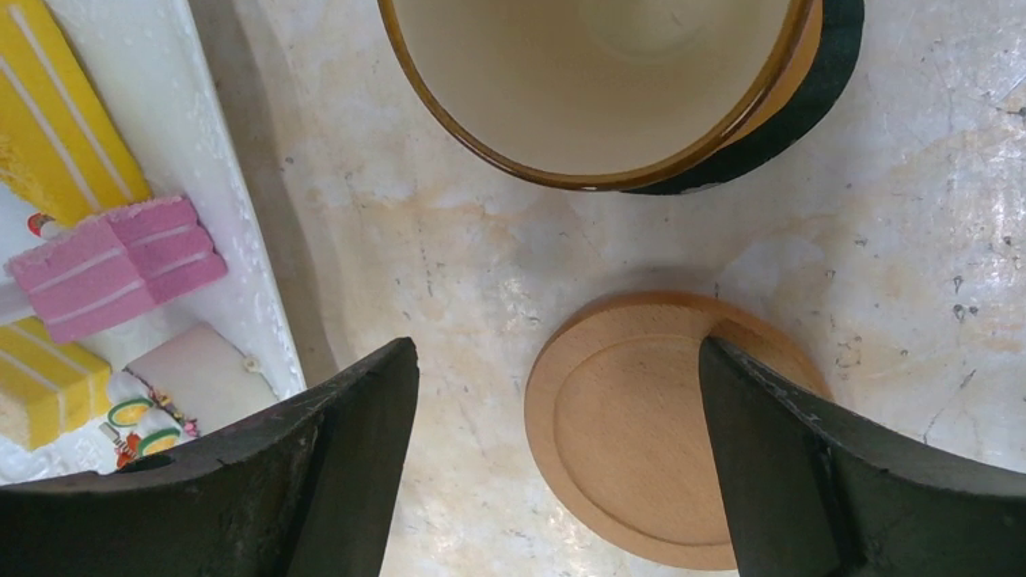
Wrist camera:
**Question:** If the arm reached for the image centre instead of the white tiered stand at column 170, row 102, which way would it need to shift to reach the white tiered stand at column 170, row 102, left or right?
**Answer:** Left

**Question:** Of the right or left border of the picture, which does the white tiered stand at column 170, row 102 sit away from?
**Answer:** Right

